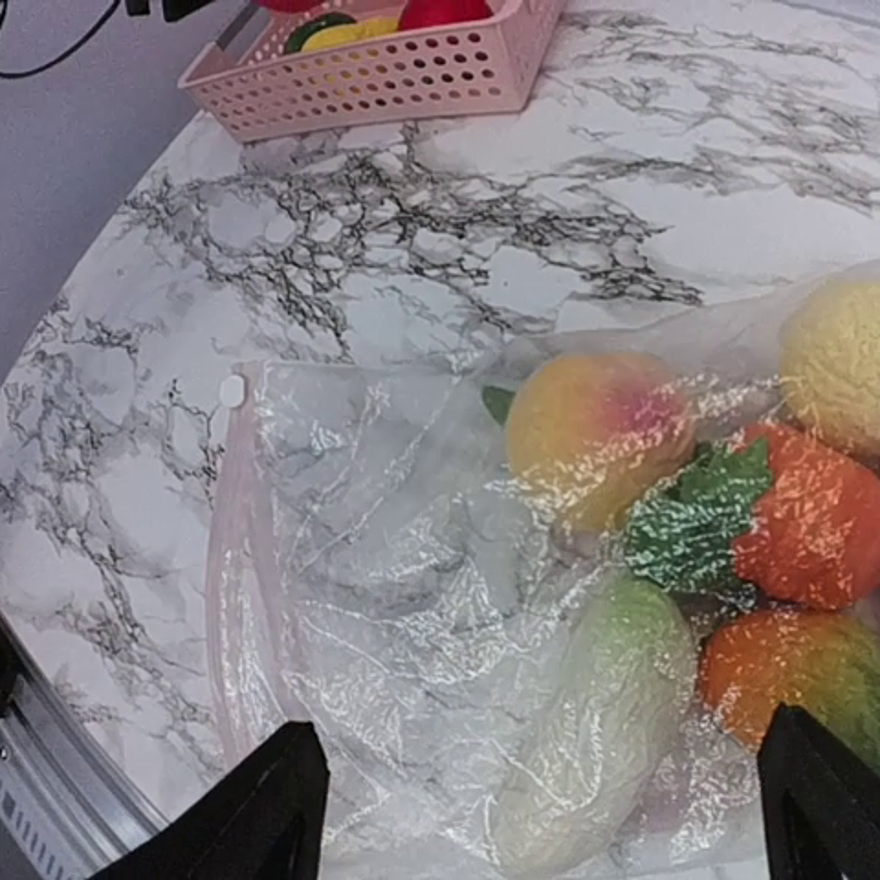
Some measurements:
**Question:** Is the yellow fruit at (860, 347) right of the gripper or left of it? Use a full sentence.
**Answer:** Relative to the gripper, the yellow fruit at (860, 347) is on the right.

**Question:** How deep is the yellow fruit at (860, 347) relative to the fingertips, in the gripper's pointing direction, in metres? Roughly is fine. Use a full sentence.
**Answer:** Along the gripper's pointing direction, the yellow fruit at (860, 347) lies ahead of the fingertips by 0.14 m.

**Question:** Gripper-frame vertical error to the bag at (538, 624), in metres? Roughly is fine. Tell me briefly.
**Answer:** Move 0.11 m down.

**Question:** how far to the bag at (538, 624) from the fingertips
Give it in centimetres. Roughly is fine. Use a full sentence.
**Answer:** The straight-line distance between the gripper tips and the bag at (538, 624) is 18 cm.

